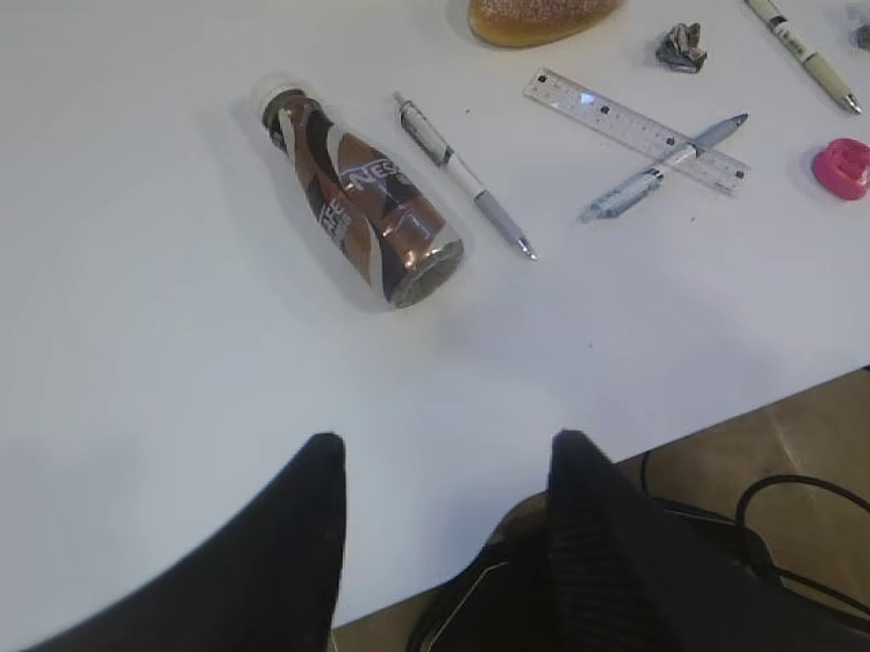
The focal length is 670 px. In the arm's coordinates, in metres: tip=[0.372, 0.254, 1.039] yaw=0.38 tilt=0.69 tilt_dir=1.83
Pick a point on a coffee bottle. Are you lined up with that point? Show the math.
Coffee bottle: at (403, 247)
Going straight down, the gripper lands at: (393, 510)
Offset right in the picture ≈ 0.000 m
Offset up in the picture ≈ 0.134 m
Picture right, in the arm's axes = (cos(yaw), sin(yaw)) = (cos(0.38), sin(0.38)) = (0.929, 0.371)
Picture up, in the arm's axes = (-sin(yaw), cos(yaw)) = (-0.371, 0.929)
Move = offset right × picture right + offset up × picture up = 0.000 × (0.929, 0.371) + 0.134 × (-0.371, 0.929) = (-0.050, 0.124) m
New position = tip + move = (0.372, 0.254) + (-0.050, 0.124) = (0.322, 0.378) m
Distance to move = √((-0.050)² + 0.124²) = 0.134 m
Lined up (within 0.02 m)? 0.134 ≥ 0.02, so no
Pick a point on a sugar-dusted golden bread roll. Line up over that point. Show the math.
Sugar-dusted golden bread roll: at (511, 23)
Going straight down, the gripper lands at: (393, 510)
Offset right in the picture ≈ 0.070 m
Offset up in the picture ≈ 0.313 m
Picture right, in the arm's axes = (cos(yaw), sin(yaw)) = (cos(0.38), sin(0.38)) = (0.929, 0.371)
Picture up, in the arm's axes = (-sin(yaw), cos(yaw)) = (-0.371, 0.929)
Move = offset right × picture right + offset up × picture up = 0.070 × (0.929, 0.371) + 0.313 × (-0.371, 0.929) = (-0.051, 0.317) m
New position = tip + move = (0.372, 0.254) + (-0.051, 0.317) = (0.321, 0.571) m
Distance to move = √((-0.051)² + 0.317²) = 0.321 m
Lined up to begin with (within 0.02 m)? 0.321 ≥ 0.02, so no
